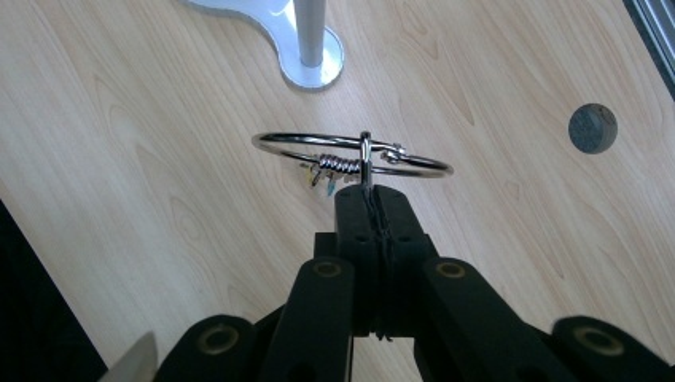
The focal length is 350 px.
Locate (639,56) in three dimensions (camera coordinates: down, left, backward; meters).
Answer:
(-0.132, -0.297, -0.338)

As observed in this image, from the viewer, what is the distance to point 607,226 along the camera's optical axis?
342mm

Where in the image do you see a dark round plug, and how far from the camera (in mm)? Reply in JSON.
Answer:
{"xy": [593, 126], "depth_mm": 341}

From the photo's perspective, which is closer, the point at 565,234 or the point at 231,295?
the point at 231,295

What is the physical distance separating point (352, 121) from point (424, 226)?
0.120 metres

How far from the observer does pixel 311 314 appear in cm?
6.0

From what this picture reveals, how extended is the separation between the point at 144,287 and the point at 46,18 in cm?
25.2

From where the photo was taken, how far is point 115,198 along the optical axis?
0.309 meters

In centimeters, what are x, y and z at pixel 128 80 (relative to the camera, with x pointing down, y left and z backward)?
(-9.9, 18.7, -30.8)

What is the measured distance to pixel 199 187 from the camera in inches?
12.36

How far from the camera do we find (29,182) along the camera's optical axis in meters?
0.305

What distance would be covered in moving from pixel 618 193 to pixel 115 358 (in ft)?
1.659

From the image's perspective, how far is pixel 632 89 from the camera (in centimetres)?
33.9

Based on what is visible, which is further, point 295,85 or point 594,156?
point 594,156

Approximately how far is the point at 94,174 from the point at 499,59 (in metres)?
0.389

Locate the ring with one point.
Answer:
(351,153)

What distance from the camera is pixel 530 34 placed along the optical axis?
33.0cm

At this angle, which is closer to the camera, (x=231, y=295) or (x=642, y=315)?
(x=231, y=295)

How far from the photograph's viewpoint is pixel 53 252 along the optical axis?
12.12 inches
